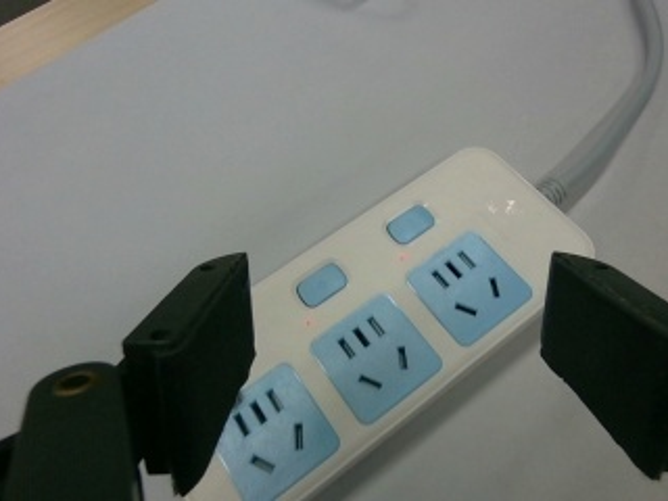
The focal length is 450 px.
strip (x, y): (380, 345)
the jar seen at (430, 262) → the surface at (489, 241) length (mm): no jar in view
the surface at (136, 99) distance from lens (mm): 267
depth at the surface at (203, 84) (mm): 267
